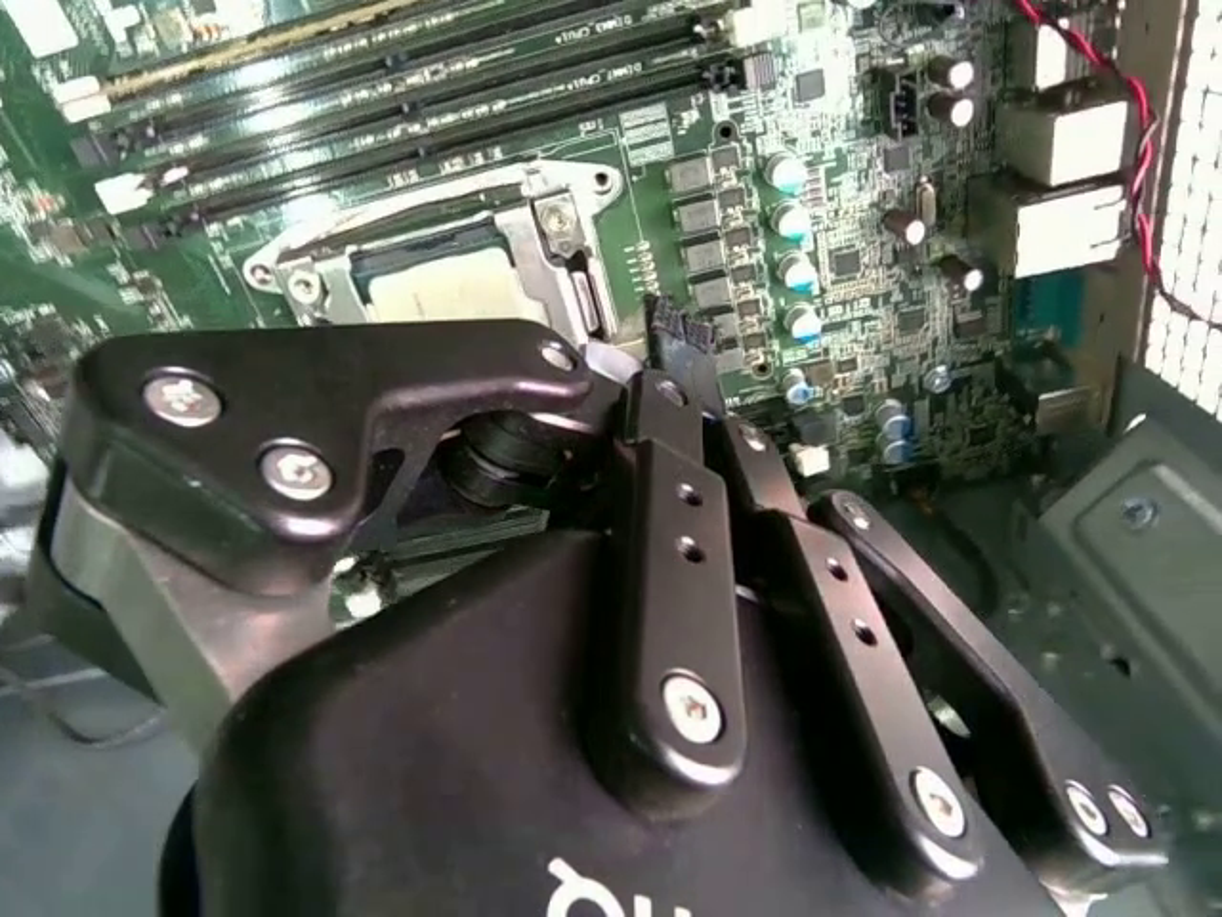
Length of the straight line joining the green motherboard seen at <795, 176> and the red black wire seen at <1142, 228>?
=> around 7.7 cm
